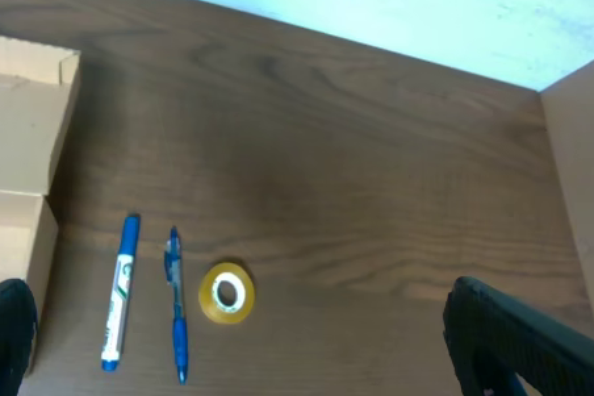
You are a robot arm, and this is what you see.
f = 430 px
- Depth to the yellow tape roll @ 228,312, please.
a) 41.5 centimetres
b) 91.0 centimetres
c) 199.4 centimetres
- a) 41.5 centimetres
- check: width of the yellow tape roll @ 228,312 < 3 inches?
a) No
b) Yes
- b) Yes
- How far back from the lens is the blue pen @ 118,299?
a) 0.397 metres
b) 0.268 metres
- a) 0.397 metres
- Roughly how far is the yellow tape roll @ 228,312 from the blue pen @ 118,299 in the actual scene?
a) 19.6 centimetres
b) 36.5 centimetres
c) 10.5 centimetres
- c) 10.5 centimetres
